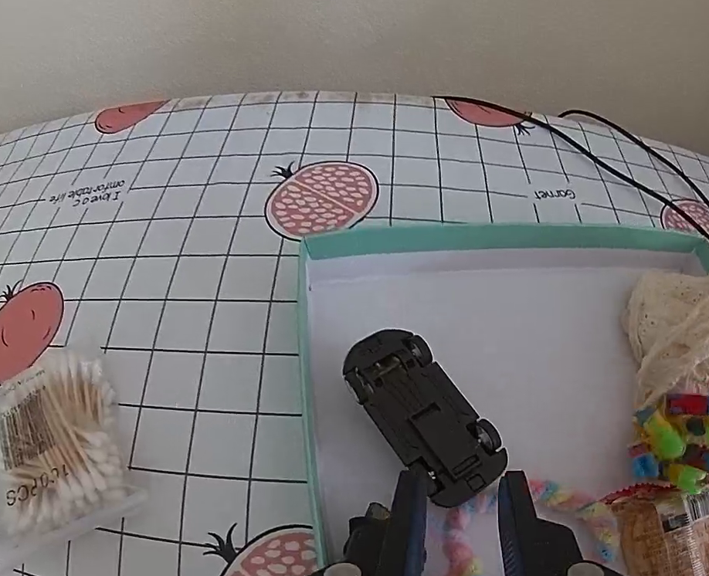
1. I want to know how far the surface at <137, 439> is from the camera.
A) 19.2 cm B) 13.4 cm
A
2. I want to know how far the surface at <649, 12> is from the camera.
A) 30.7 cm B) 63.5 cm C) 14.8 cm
A
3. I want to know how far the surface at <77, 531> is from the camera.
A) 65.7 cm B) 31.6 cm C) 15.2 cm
C
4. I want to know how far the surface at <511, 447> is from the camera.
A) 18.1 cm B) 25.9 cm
A
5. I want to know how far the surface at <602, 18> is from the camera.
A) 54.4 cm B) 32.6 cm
B
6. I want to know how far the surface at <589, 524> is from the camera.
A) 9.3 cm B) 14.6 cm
B
